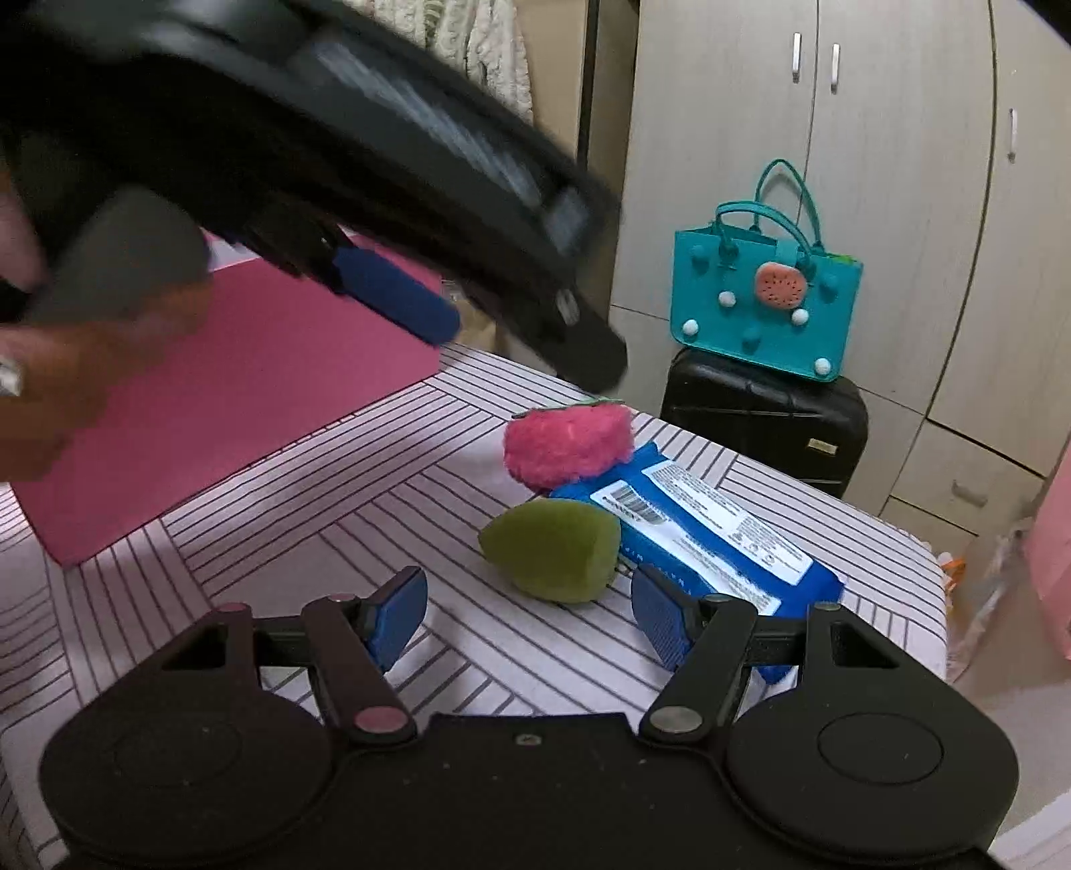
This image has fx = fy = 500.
The green egg-shaped sponge at 555,548 less wide than 3 inches? True or false?
True.
Give me the longest visible dimension of the green egg-shaped sponge at 555,548. In inches, please. Leave out the unit.
2.2
Compute the depth of the green egg-shaped sponge at 555,548 in camera coordinates. In inches, please. Leave out the unit.
7.1
Tell me the distance from the viewpoint to the black suitcase at 801,427. In inches, please. Leave out the unit.
27.2
